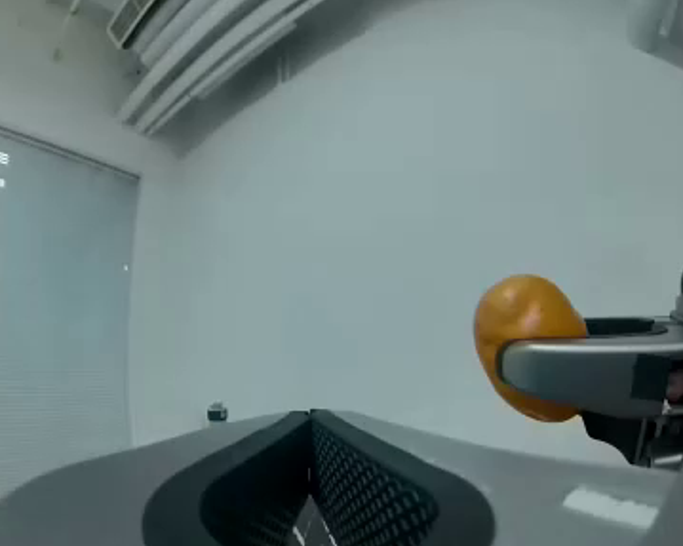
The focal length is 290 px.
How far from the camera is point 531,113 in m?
0.800

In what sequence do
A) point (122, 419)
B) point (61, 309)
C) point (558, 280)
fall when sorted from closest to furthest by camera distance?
1. point (558, 280)
2. point (61, 309)
3. point (122, 419)

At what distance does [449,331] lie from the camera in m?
0.865

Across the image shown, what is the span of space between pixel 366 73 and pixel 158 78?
50.53 inches

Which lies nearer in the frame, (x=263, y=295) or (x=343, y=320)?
(x=343, y=320)

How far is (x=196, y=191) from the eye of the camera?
1746 mm

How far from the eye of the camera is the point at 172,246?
179.9cm

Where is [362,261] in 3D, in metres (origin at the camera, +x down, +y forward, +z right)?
(-0.042, 1.058, 0.078)

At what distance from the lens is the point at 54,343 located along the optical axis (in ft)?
3.595

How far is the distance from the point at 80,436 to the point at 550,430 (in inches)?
82.85

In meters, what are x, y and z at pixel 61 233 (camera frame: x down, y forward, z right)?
(-0.223, 1.209, -1.606)

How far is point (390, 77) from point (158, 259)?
176.9 centimetres

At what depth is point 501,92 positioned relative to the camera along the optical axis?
2.797 feet

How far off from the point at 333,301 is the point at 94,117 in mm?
2025

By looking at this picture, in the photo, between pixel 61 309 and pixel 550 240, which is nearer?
pixel 550 240

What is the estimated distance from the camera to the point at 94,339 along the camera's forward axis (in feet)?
4.263

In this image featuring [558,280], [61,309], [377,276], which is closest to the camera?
[558,280]

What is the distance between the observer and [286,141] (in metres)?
1.373

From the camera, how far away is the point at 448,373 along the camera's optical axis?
0.848 metres

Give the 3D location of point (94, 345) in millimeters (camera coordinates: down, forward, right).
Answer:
(436, 1292, -1415)

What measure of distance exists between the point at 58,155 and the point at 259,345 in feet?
5.631

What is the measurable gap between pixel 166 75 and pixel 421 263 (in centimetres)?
184.7

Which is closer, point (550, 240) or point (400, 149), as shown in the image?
point (550, 240)
